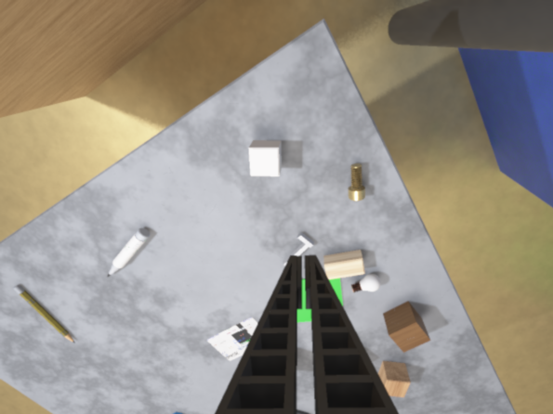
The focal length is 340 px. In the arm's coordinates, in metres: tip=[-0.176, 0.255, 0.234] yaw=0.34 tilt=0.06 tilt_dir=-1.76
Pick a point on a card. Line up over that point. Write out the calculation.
Card: pixel (234, 339)
Going straight down, the gripper lands at: (307, 130)
Offset right in the picture ≈ -0.112 m
Offset up in the picture ≈ -0.304 m
Picture right, in the arm's axes = (cos(yaw), sin(yaw)) = (cos(0.34), sin(0.34)) = (0.943, 0.333)
Picture up, in the arm's axes = (-sin(yaw), cos(yaw)) = (-0.333, 0.943)
Move = offset right × picture right + offset up × picture up = -0.112 × (0.943, 0.333) + (-0.304) × (-0.333, 0.943) = (-0.004, -0.324) m
Target = tip + move = (-0.176, 0.255) + (-0.004, -0.324) = (-0.180, -0.069) m
Length of the move = √((-0.004)² + (-0.324)²) = 0.324 m
Lined up already (within 0.02 m)? 0.324 ≥ 0.02, so no
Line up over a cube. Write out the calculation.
Cube: pixel (265, 158)
Going straight down, the gripper lands at: (307, 130)
Offset right in the picture ≈ -0.043 m
Offset up in the picture ≈ -0.020 m
Picture right, in the arm's axes = (cos(yaw), sin(yaw)) = (cos(0.34), sin(0.34)) = (0.943, 0.333)
Picture up, in the arm's axes = (-sin(yaw), cos(yaw)) = (-0.333, 0.943)
Move = offset right × picture right + offset up × picture up = -0.043 × (0.943, 0.333) + (-0.020) × (-0.333, 0.943) = (-0.034, -0.033) m
Target = tip + move = (-0.176, 0.255) + (-0.034, -0.033) = (-0.210, 0.222) m
Length of the move = √((-0.034)² + (-0.033)²) = 0.047 m
Lined up already (within 0.02 m)? 0.047 ≥ 0.02, so no
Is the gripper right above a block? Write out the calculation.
Block: pixel (344, 265)
Going straight down, the gripper lands at: (307, 130)
Offset right in the picture ≈ 0.041 m
Offset up in the picture ≈ -0.156 m
Picture right, in the arm's axes = (cos(yaw), sin(yaw)) = (cos(0.34), sin(0.34)) = (0.943, 0.333)
Picture up, in the arm's axes = (-sin(yaw), cos(yaw)) = (-0.333, 0.943)
Move = offset right × picture right + offset up × picture up = 0.041 × (0.943, 0.333) + (-0.156) × (-0.333, 0.943) = (0.091, -0.133) m
Target = tip + move = (-0.176, 0.255) + (0.091, -0.133) = (-0.085, 0.122) m
Length of the move = √(0.091² + (-0.133)²) = 0.161 m
Lined up (within 0.02 m)? 0.161 ≥ 0.02, so no
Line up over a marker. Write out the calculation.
Marker: pixel (129, 250)
Going straight down, the gripper lands at: (307, 130)
Offset right in the picture ≈ -0.219 m
Offset up in the picture ≈ -0.138 m
Picture right, in the arm's axes = (cos(yaw), sin(yaw)) = (cos(0.34), sin(0.34)) = (0.943, 0.333)
Picture up, in the arm's axes = (-sin(yaw), cos(yaw)) = (-0.333, 0.943)
Move = offset right × picture right + offset up × picture up = -0.219 × (0.943, 0.333) + (-0.138) × (-0.333, 0.943) = (-0.161, -0.203) m
Target = tip + move = (-0.176, 0.255) + (-0.161, -0.203) = (-0.337, 0.052) m
Length of the move = √((-0.161)² + (-0.203)²) = 0.259 m
Lined up already (within 0.02 m)? 0.259 ≥ 0.02, so no
